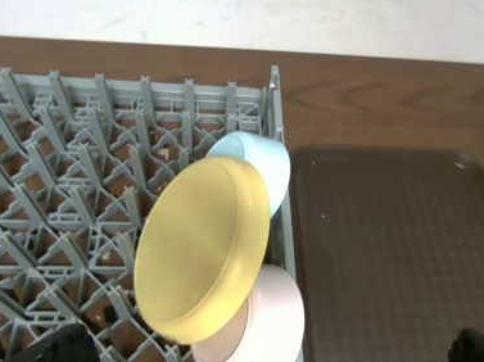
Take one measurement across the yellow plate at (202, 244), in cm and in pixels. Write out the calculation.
Physical size ~ 16.5 cm
Opposite edges: (167, 336), (236, 159)
Size in the image = sqrt((236 - 167)**2 + (336 - 159)**2) = 190 px
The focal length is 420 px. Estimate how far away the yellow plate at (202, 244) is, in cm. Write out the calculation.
Distance from the camera = focal length * physical size / size in the image = 420 * 16.5 / 190 = 36.5 cm
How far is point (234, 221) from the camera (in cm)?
34.3
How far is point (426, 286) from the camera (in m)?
0.511
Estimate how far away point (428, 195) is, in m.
0.584
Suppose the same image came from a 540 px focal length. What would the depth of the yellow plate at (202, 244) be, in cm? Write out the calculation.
Distance from the camera = focal length * physical size / size in the image = 540 * 16.5 / 190 = 46.9 cm
